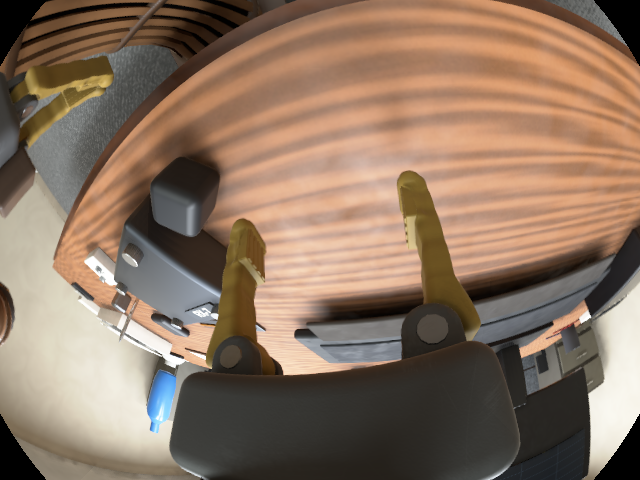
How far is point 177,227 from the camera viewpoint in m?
0.153

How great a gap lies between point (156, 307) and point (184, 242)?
0.216m

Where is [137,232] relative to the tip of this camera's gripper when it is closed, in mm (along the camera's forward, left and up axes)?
(20, 174, -10)

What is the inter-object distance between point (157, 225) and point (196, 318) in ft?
0.552

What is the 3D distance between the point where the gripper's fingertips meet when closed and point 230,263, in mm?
64

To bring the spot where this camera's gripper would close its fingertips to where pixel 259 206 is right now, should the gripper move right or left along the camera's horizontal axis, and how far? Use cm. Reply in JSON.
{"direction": "left", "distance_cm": 5.9}

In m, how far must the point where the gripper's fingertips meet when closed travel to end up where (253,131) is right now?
0.083

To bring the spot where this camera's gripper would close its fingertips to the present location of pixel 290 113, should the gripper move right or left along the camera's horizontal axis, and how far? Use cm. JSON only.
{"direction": "left", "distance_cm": 2.4}

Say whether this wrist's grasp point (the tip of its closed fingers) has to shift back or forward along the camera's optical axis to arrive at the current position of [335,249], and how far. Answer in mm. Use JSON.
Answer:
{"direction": "forward", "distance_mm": 95}

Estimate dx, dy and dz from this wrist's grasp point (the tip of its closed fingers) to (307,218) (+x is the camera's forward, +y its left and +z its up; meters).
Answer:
(0.067, 0.015, 0.003)

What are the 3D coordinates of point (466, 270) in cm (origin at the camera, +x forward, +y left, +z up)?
(23.8, -18.9, -3.9)

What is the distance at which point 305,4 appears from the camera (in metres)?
0.100

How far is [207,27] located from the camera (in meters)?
0.352

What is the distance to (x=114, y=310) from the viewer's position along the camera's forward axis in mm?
794

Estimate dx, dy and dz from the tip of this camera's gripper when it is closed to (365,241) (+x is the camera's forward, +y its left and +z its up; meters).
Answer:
(0.082, -0.042, -0.018)

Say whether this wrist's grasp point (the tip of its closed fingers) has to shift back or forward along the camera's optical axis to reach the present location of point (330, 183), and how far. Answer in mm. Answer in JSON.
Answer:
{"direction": "forward", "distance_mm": 37}

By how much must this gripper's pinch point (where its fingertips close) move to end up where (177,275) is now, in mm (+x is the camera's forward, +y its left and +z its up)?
(58, 151, -53)

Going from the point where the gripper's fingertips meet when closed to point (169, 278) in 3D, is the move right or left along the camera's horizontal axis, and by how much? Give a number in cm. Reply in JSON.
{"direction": "left", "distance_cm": 17.1}

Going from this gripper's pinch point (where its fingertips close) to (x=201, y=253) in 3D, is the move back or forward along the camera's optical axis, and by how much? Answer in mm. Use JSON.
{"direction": "forward", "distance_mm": 74}

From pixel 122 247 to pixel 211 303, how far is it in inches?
4.88
